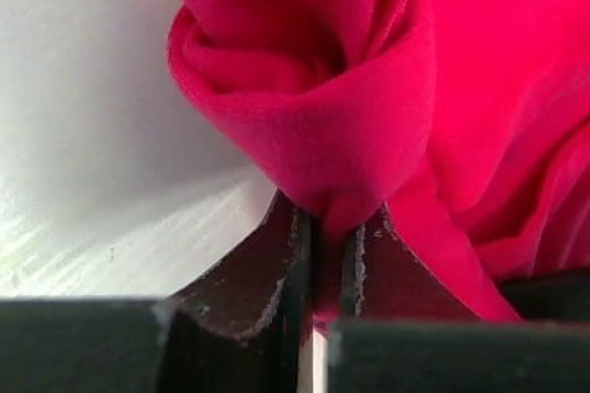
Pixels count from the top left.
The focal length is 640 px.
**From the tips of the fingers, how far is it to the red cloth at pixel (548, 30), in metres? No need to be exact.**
I estimate 0.08 metres.

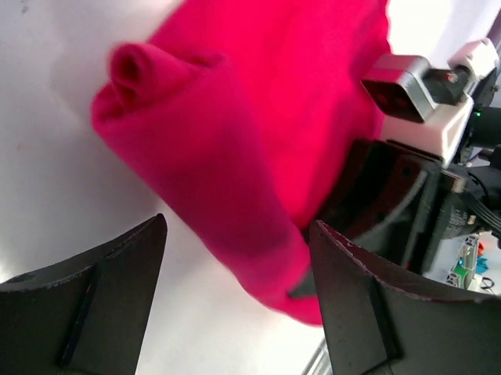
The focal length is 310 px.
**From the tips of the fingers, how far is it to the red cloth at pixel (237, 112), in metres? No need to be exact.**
I estimate 0.05 metres.

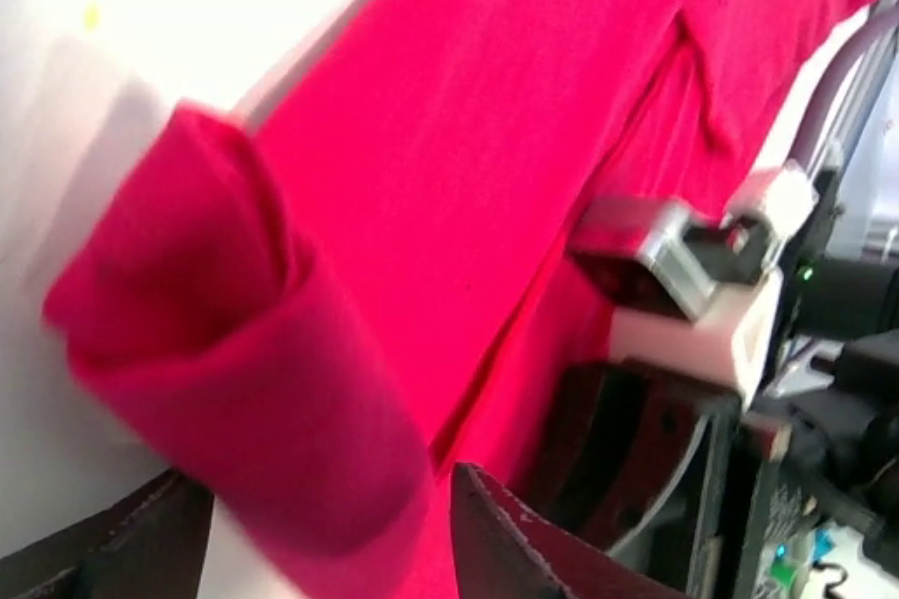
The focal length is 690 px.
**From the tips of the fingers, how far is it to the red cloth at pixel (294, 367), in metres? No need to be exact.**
I estimate 0.03 metres.

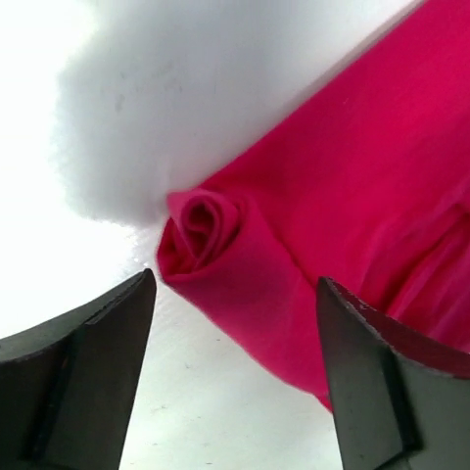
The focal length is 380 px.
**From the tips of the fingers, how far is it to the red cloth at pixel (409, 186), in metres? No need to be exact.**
I estimate 0.10 metres.

